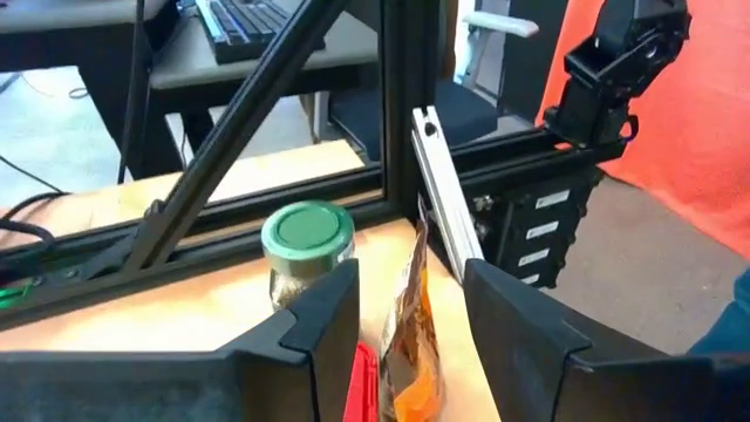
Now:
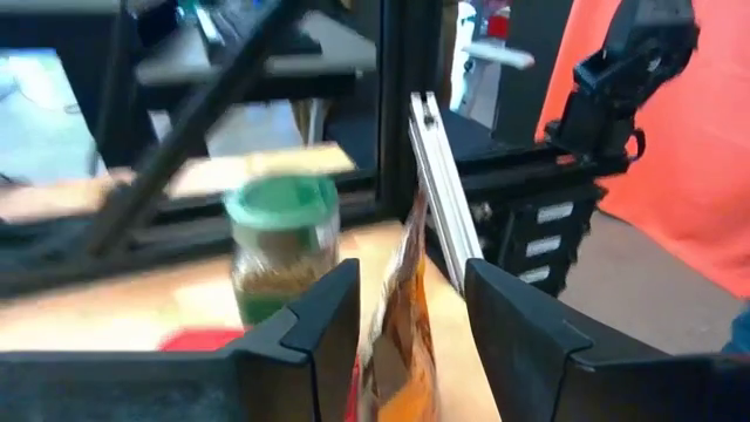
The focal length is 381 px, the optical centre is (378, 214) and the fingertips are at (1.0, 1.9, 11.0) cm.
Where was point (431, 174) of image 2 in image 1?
[433, 176]
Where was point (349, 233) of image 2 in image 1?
[360, 232]
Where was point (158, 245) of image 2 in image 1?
[195, 251]
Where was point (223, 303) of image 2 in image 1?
[253, 305]
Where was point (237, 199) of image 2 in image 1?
[272, 233]
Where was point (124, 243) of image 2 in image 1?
[166, 254]
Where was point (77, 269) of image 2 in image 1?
[127, 279]
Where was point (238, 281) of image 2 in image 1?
[276, 299]
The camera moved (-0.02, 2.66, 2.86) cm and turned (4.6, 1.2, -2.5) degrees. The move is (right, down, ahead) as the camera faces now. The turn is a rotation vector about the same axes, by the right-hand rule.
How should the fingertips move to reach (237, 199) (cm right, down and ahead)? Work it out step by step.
In image 1: (272, 233)
Lens distortion: small
With the camera's turn undone = (272, 233) rotated by (-4.6, -1.2, 2.5) degrees = (261, 259)
Parallax in y = 259 - 199 = 60 px
Pixels from centre = 259 - 214 = 45 px
Depth = (focal length * move down - pixels from centre * move ahead) / parallax = (381 * 2.66 - 45 * 2.86) / 60 = (1013.46 - 128.7) / 60 = 884.76 / 60 = 14.7 cm
Right of the camera = (x - centre x) * depth / focal length = (237 - 378) * 14.7 / 381 = -5.4 cm
Down from the camera = (y - centre y) * depth / focal length = (199 - 214) * 14.7 / 381 = -0.6 cm
Offset = (right, down, depth) - fingertips = (-5.4, -0.6, 14.7) - (1.0, 1.9, 11.0) = (-6.4, -2.5, 3.7) cm
Between the fingers? no
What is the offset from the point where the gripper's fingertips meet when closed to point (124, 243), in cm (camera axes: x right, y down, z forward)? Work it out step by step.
In image 1: (166, 254)
Lens distortion: small
With the camera's turn undone = (166, 254) rotated by (-4.6, -1.2, 2.5) degrees = (151, 276)
Parallax in y = 276 - 243 = 33 px
Pixels from centre = 276 - 214 = 62 px
Depth = (focal length * move down - pixels from centre * move ahead) / parallax = (381 * 2.66 - 62 * 2.86) / 33 = (1013.46 - 177.32) / 33 = 836.14 / 33 = 25.3 cm
Right of the camera ~ -17.1 cm
Down from the camera ~ 1.9 cm
Offset = (right, down, depth) - fingertips = (-17.1, 1.9, 25.3) - (1.0, 1.9, 11.0) = (-18.1, 0.0, 14.3) cm
Between the fingers? no
